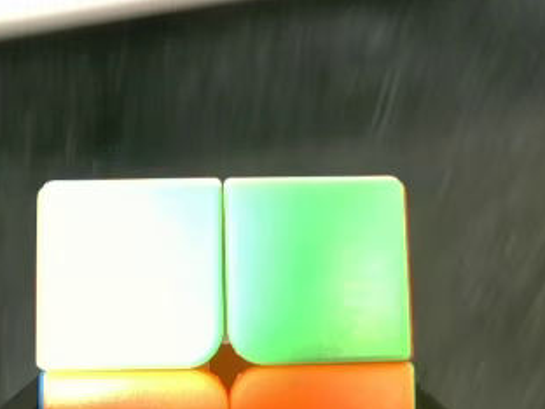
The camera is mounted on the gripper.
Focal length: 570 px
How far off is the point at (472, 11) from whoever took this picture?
10 in

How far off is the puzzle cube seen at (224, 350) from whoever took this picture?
3 in

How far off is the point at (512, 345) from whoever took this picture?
8 in

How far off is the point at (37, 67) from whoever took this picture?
9 in

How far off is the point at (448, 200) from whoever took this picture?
9 in

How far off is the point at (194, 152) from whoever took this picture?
9 in

